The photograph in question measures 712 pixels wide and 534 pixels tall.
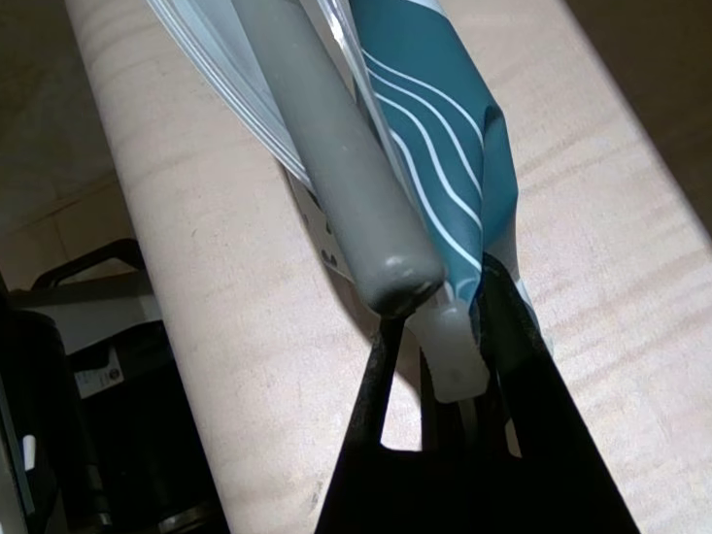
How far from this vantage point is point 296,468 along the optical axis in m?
0.219

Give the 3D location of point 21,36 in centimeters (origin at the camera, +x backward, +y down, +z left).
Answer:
(-123.5, -43.5, 62.7)

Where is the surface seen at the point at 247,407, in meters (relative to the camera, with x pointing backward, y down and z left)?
(-0.229, 0.051, 0.039)

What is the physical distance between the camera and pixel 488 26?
0.263 m

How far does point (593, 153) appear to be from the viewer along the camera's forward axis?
0.780 ft

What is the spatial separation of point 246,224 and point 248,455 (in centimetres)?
8.9

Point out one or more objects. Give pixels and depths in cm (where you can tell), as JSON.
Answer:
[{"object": "bag", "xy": [442, 98], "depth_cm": 9.7}, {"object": "grey rod", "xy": [345, 156]}]

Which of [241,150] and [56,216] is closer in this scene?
[241,150]

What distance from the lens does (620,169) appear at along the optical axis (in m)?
0.234

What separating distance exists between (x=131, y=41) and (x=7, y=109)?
105.7 centimetres

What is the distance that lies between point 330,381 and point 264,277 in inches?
1.91

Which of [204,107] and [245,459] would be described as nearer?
[245,459]

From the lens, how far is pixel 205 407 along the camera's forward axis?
9.30 inches

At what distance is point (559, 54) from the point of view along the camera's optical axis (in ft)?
0.832

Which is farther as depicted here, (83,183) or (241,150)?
(83,183)

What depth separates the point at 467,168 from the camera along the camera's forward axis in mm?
98

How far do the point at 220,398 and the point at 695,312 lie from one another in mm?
173

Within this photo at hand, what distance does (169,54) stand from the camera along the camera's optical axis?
11.27 inches
